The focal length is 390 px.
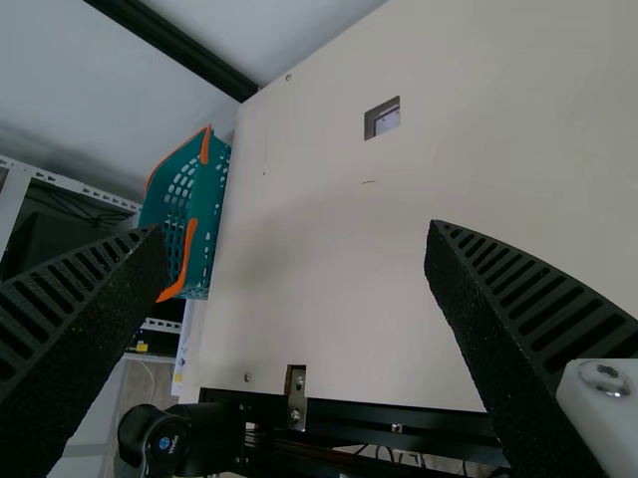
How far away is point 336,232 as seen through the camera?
0.557 meters

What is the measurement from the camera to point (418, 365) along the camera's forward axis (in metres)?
0.415

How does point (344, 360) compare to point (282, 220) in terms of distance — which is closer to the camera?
point (344, 360)

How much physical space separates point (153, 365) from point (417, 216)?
7.544 ft

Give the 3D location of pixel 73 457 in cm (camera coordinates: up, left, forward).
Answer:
(-126.3, 142.1, 223.1)

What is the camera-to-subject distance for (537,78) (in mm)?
414

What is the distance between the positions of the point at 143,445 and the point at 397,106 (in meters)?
0.544

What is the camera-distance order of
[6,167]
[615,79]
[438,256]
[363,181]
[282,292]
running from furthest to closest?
1. [6,167]
2. [282,292]
3. [363,181]
4. [615,79]
5. [438,256]

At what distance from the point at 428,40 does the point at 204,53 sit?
1.507ft

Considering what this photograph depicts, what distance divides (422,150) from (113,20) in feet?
2.136

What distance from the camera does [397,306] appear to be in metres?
0.454

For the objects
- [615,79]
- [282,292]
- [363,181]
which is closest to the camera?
[615,79]

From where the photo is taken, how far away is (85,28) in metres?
0.755

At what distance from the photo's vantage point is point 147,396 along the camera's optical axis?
7.525ft

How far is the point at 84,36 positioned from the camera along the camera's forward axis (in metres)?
0.773

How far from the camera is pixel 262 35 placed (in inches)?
29.85

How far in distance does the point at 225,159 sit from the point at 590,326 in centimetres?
85.1

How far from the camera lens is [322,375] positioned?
49.9 cm

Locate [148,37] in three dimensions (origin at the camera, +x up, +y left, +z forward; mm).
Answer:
(376, 320, 722)

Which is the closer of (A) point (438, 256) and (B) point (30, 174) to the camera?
(A) point (438, 256)

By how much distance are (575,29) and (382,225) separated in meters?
0.291

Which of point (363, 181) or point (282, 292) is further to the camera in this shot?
point (282, 292)

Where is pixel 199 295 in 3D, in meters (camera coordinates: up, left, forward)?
(-0.122, 0.258, 0.843)
